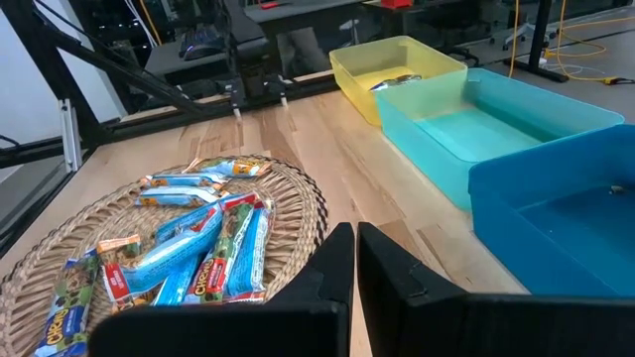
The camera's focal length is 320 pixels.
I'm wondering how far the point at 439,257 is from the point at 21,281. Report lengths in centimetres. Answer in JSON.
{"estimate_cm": 40.6}
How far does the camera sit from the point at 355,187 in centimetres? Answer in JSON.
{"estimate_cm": 43.1}
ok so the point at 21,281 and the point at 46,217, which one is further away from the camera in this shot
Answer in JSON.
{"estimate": "point at 46,217"}
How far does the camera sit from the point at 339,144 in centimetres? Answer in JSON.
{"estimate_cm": 53.3}
